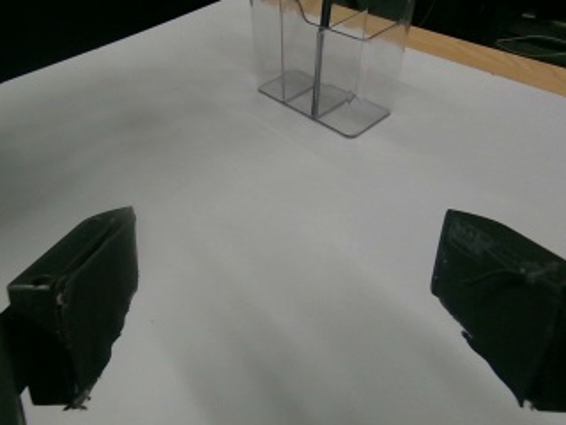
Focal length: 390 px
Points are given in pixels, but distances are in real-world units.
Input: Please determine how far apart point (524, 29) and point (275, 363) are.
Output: The Euclidean distance from point (524, 29) to point (275, 363) measures 86.0 inches.
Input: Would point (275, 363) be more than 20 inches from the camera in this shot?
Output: no
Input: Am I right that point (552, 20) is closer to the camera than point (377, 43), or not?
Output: no
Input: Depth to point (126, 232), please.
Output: The distance from the camera to point (126, 232) is 3.2 inches.
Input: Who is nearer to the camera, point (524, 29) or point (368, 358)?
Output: In this photo, of point (524, 29) and point (368, 358), the one closer to the camera is point (368, 358).
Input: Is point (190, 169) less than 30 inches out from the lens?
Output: yes
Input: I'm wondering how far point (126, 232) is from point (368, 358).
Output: A string stretched from point (368, 358) to point (126, 232) would measure 6.5 inches.
